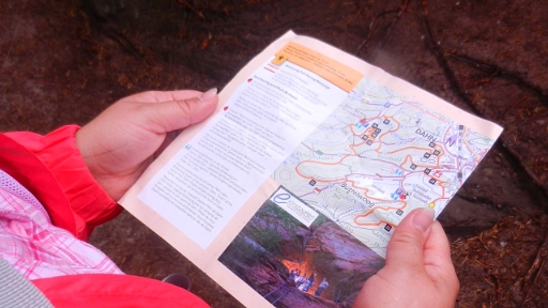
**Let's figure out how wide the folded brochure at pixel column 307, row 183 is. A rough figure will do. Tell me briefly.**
It's about 20 centimetres across.

